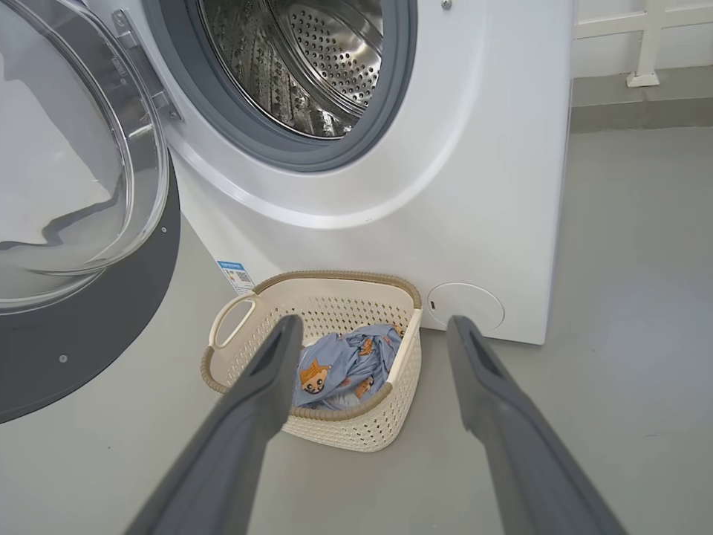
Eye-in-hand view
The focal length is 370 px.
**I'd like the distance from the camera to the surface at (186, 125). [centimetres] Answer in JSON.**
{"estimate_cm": 51.6}

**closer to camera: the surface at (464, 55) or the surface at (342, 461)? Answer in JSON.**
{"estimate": "surface at (464, 55)"}

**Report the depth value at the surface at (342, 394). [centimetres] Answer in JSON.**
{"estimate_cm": 49.0}

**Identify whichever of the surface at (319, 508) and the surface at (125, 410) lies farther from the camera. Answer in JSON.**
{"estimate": "surface at (125, 410)"}

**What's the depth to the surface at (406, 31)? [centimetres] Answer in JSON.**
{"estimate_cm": 32.3}

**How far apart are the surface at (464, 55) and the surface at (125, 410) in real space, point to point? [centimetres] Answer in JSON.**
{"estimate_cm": 76.6}

